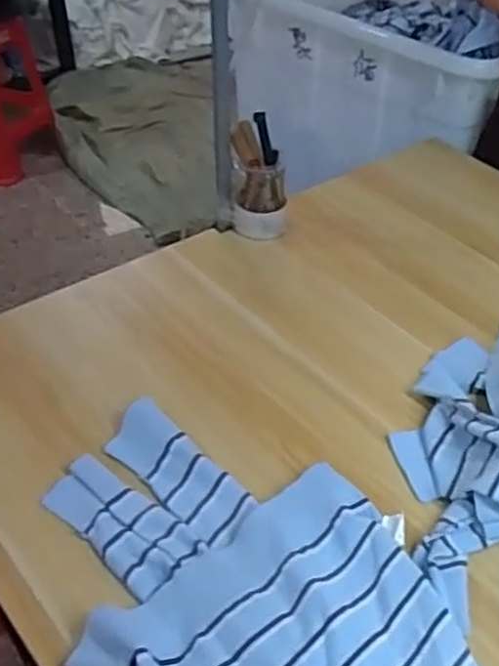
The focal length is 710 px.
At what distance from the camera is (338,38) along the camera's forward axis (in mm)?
1406

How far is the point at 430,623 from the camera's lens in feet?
1.925

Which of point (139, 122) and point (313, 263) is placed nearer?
point (313, 263)

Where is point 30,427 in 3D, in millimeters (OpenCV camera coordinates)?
(-237, 104, 812)

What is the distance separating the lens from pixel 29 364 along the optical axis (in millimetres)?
830

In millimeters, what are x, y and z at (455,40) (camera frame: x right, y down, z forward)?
(400, -567, 1336)

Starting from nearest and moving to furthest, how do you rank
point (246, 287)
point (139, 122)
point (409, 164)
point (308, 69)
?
1. point (246, 287)
2. point (409, 164)
3. point (308, 69)
4. point (139, 122)

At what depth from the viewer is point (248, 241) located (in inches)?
41.42

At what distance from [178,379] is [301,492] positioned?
0.216m

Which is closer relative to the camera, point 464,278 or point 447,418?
point 447,418

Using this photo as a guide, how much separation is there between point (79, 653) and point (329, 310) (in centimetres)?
53.1

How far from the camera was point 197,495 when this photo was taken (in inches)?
28.28

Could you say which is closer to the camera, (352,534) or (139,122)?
(352,534)

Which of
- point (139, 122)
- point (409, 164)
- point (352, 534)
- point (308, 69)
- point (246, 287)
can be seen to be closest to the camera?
point (352, 534)

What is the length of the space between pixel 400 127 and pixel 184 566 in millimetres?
1029

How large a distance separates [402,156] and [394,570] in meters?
0.833

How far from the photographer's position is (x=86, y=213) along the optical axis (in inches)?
97.23

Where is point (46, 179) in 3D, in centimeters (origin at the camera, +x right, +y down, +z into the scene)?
(-68.7, -52.8, 254.2)

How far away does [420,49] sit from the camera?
1309 mm

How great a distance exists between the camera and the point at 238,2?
59.05 inches

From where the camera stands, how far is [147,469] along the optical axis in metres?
0.741

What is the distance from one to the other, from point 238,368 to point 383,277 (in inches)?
11.12

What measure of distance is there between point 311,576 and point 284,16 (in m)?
1.184
